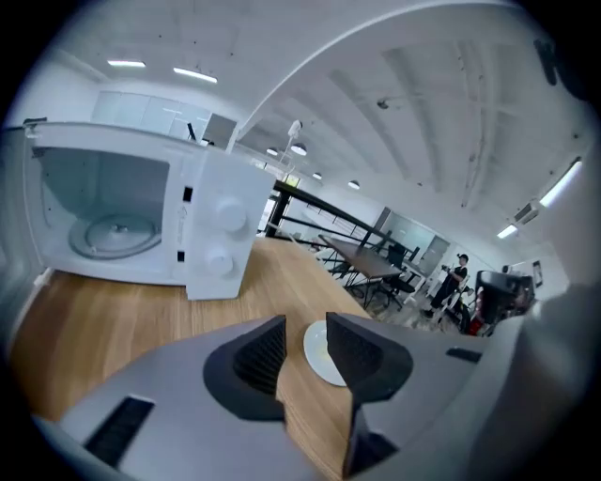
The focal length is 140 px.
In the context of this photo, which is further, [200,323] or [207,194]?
[200,323]

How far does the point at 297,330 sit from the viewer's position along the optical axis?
0.285 metres

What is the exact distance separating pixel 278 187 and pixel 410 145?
173.38 inches

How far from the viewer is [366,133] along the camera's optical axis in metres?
3.385

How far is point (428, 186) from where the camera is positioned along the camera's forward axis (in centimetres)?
403.1

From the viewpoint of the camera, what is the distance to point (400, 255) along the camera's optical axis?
2379mm

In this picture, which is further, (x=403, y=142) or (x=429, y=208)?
(x=429, y=208)

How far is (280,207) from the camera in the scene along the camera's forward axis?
3.429 ft

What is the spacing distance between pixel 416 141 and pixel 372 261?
153.54 inches

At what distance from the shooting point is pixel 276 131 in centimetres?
504.3

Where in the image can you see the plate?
(324, 352)

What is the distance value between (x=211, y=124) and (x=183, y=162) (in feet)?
18.470

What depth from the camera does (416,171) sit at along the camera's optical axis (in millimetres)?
3774

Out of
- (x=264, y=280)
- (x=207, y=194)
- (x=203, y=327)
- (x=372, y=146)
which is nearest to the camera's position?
(x=207, y=194)

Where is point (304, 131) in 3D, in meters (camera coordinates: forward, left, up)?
(4.455, -0.106, 4.270)

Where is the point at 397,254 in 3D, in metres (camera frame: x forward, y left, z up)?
(2.383, -1.807, -0.166)

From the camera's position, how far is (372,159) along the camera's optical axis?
179.01 inches

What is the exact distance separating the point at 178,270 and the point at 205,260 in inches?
2.79
